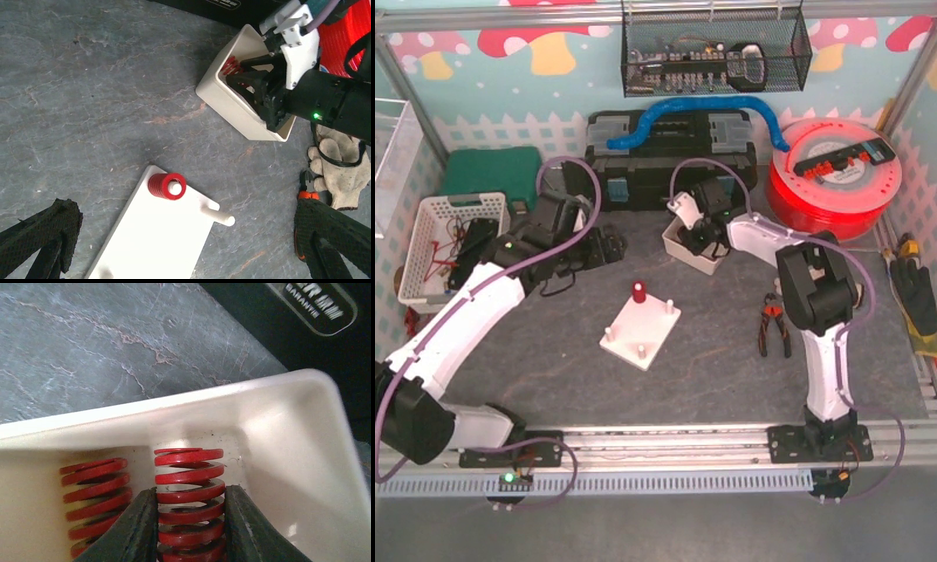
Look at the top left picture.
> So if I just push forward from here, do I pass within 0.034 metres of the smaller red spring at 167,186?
No.
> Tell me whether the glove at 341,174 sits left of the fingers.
No.
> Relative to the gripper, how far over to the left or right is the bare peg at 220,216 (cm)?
Right: 3.7 centimetres.
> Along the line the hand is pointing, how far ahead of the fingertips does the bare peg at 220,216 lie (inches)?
5.8 inches.
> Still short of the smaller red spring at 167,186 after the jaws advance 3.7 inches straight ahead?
Yes.
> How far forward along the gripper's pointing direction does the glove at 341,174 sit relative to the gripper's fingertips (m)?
0.289 metres.
